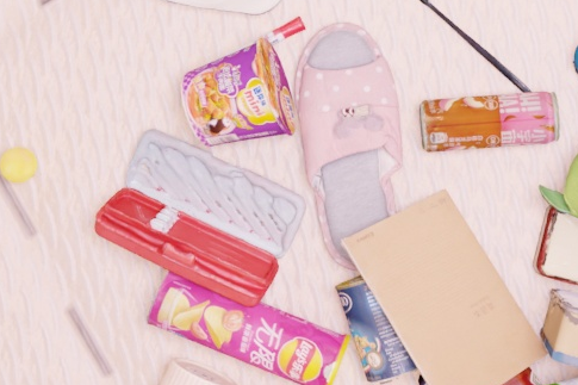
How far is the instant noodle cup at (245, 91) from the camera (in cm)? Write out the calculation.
Edge pixels: (185, 116), (288, 82)
Actual size: about 11.7 cm
Size in the image = sqrt((288 - 185)^2 + (116 - 82)^2) = 108 px
Focal length: about 1090 px
Distance = focal length * actual size / size in the image = 1090 * 11.7 / 108 = 118.1 cm
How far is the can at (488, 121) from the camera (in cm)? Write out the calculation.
Edge pixels: (420, 125), (557, 117)
Actual size: about 14.9 cm
Size in the image = sqrt((557 - 420)^2 + (125 - 117)^2) = 137 px
Distance = focal length * actual size / size in the image = 1090 * 14.9 / 137 = 118.5 cm
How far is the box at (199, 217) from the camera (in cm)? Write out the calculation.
Edge pixels: (109, 198), (275, 277)
Actual size: about 19.8 cm
Size in the image = sqrt((275 - 109)^2 + (277 - 198)^2) = 184 px
Distance = focal length * actual size / size in the image = 1090 * 19.8 / 184 = 117.3 cm
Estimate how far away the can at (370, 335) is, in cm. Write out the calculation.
Edge pixels: (353, 278), (393, 378)
Actual size: about 11.7 cm
Size in the image = sqrt((393 - 353)^2 + (378 - 278)^2) = 108 px
Distance = focal length * actual size / size in the image = 1090 * 11.7 / 108 = 118.1 cm
